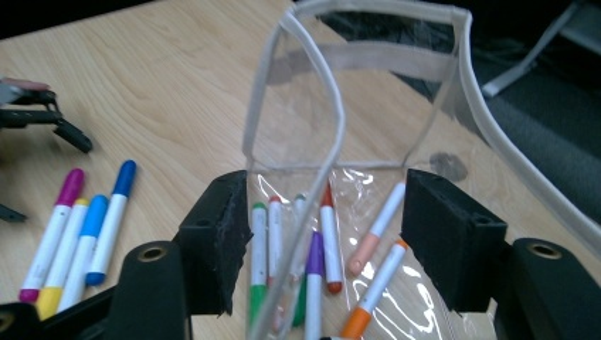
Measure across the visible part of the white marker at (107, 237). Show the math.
Real size ≈ 13.3 cm
Opposite edges: (92, 285), (132, 160)
Size in the image = √((132 − 92)² + (285 − 160)²) = 131 px
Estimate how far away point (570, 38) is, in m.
1.445
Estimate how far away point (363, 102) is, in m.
0.463
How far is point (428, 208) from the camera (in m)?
0.083
